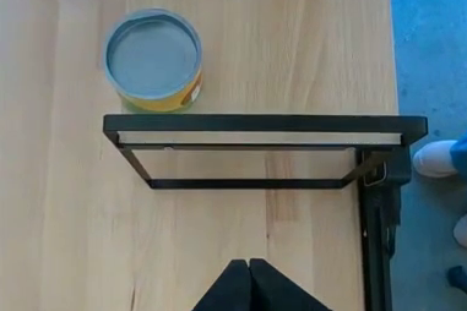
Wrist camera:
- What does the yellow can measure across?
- Somewhere near 63mm.
